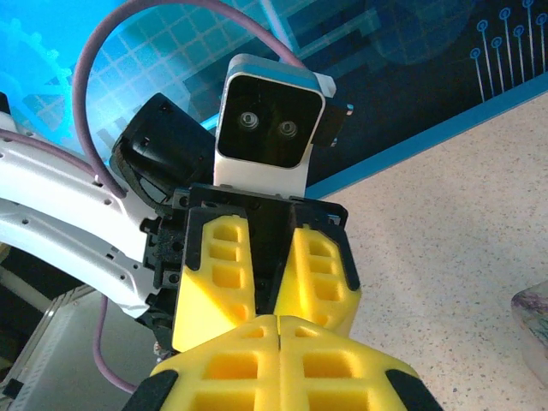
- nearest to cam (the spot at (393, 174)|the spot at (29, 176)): the spot at (29, 176)
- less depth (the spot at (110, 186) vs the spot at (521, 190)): the spot at (110, 186)
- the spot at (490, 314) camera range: 34.4 centimeters
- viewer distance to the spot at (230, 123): 15.5 centimeters
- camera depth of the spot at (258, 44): 55.4 centimeters
